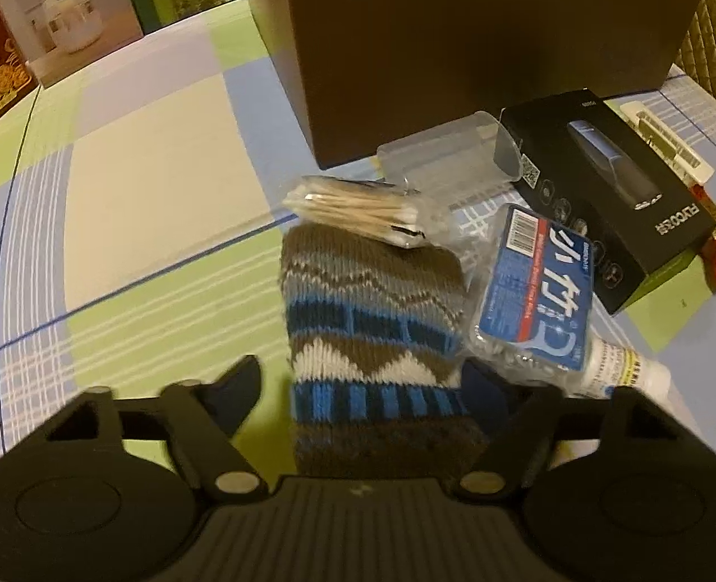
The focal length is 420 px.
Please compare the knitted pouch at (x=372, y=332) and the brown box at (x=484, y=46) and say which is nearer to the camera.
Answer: The knitted pouch.
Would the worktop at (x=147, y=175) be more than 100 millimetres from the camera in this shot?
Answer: Yep.
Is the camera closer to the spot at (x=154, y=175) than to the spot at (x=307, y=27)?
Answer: Nope.
